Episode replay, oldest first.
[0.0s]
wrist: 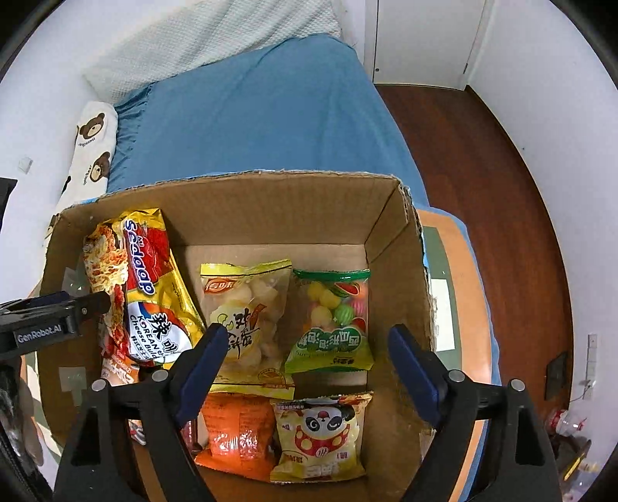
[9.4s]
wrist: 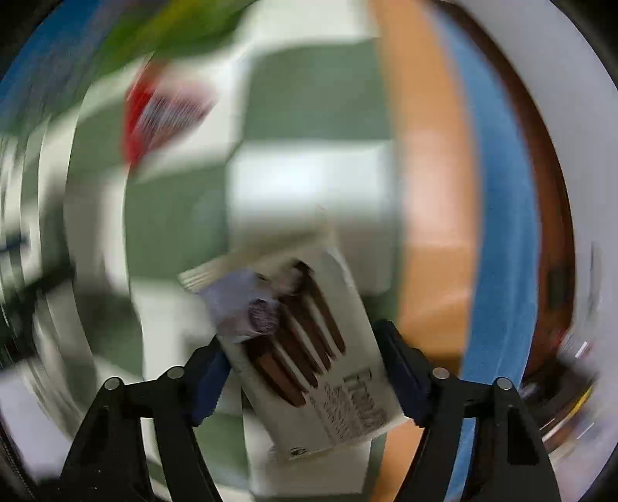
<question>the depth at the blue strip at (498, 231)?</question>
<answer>around 105 mm</answer>
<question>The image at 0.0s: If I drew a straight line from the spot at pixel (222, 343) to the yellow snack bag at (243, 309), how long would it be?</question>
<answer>around 75 mm</answer>
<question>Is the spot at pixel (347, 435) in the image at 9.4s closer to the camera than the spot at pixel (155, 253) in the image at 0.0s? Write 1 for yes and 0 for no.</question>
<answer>1</answer>
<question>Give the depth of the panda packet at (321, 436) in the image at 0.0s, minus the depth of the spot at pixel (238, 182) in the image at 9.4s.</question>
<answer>42 mm</answer>
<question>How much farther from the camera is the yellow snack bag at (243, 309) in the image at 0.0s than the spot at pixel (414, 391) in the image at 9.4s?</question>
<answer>107 mm</answer>
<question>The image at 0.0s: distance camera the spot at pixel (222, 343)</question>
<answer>around 100 mm</answer>
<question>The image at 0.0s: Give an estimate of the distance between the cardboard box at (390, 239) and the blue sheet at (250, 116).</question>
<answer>around 767 mm</answer>
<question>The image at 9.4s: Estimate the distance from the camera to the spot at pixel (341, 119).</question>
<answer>around 102 mm</answer>
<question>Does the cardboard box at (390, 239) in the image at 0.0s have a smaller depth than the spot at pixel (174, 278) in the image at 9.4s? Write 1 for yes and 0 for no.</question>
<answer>0</answer>
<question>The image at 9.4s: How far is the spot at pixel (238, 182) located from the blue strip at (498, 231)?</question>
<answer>around 145 mm</answer>
